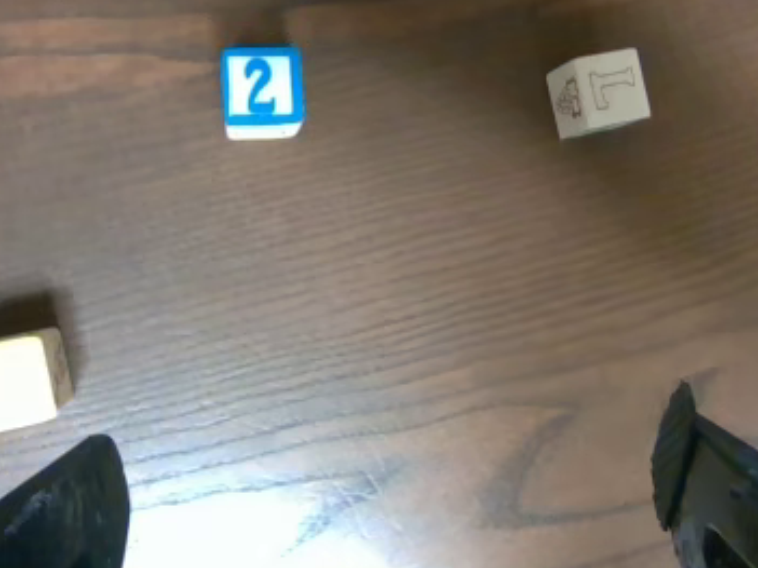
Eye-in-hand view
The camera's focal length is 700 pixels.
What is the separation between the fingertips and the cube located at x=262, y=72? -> approx. 7.8 in
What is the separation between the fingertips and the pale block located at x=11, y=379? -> approx. 7.7 in
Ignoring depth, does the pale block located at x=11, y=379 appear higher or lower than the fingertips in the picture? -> higher
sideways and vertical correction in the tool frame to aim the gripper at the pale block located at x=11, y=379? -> 5.0 in left and 3.0 in down
